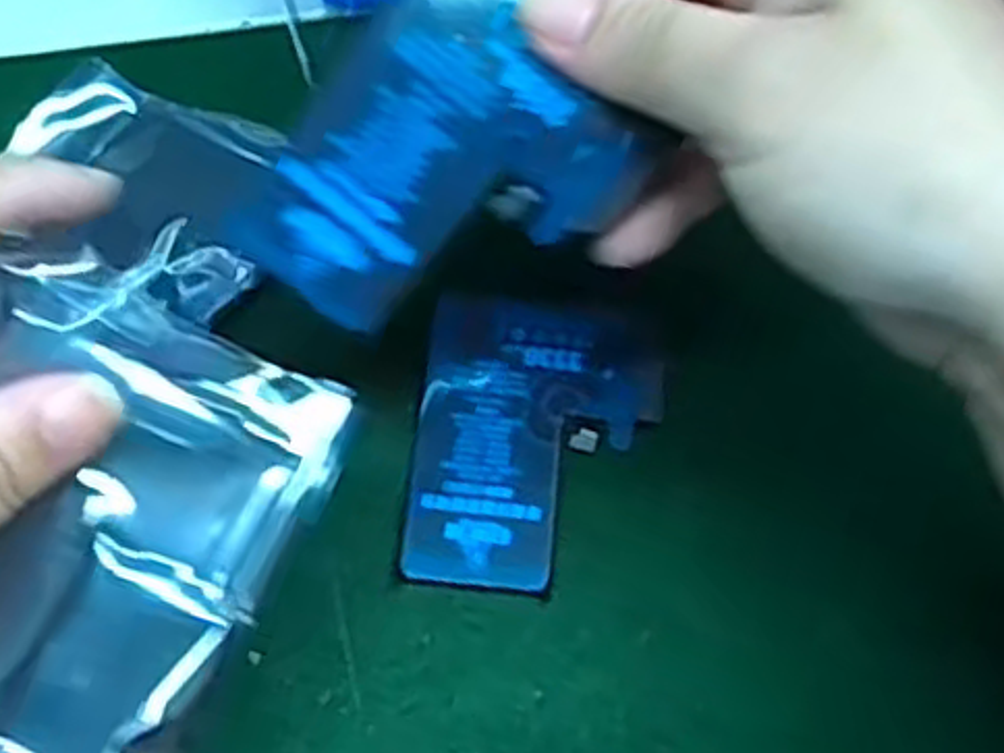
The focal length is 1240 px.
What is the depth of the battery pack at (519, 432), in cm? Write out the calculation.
Opposite edges: (555, 303), (513, 593)
True span ≈ 7.2 cm
Apparent span = sqrt((555 - 513)^2 + (593 - 303)^2) = 293 px
Distance = focal length * true span / apparent span = 1240 * 7.2 / 293 = 30.5 cm
